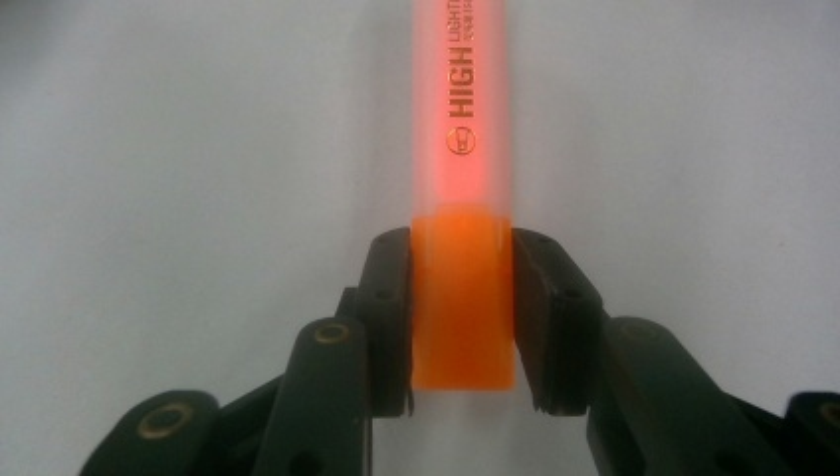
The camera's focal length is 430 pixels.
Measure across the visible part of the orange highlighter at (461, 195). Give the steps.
True size ≈ 1.9 cm
Opposite edges: (415, 195), (508, 195)
Size in pixels = 508 - 415 = 93 px
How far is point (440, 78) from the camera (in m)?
0.088
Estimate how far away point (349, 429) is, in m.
0.051
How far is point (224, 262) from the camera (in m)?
0.124
